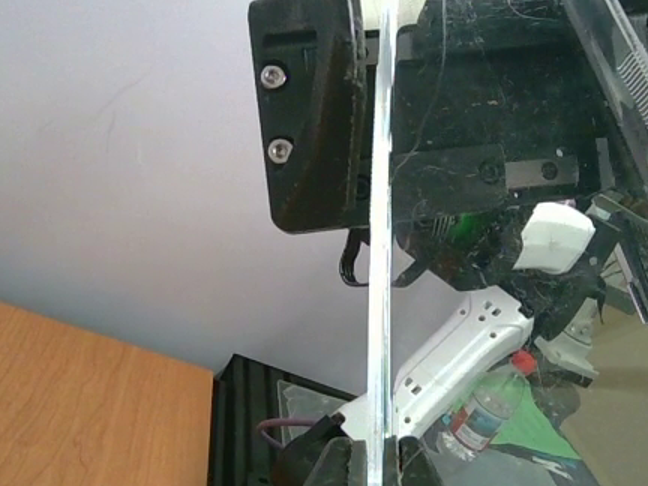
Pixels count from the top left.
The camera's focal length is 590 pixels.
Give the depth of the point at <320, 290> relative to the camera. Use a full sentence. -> In camera coordinates, the point at <320, 290> has a depth of 767 millimeters.
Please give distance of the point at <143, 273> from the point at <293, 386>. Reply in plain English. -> Straight-line distance, the point at <143, 273> to the point at <293, 386>: 241 millimeters.
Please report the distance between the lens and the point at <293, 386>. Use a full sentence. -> The camera is separated from the point at <293, 386> by 780 millimeters.
